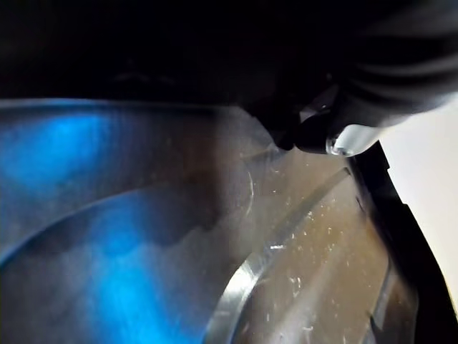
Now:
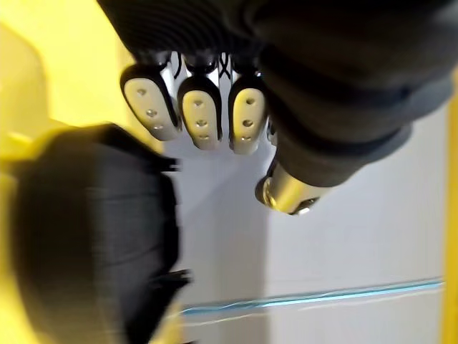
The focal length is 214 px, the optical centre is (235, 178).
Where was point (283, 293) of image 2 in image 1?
out of view
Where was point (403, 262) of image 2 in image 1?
out of view
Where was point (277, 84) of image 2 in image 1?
on the gripper
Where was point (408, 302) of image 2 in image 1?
out of view
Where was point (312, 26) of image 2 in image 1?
on the gripper
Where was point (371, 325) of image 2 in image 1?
out of view
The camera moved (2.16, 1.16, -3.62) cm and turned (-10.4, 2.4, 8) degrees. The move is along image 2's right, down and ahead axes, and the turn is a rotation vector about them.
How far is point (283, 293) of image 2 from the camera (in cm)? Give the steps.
Match in image 1: out of view, so can't triangulate
Depth by eye ≈ 68.2 cm
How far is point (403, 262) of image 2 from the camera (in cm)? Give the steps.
Match in image 1: out of view, so can't triangulate
Depth by eye ≈ 75.7 cm
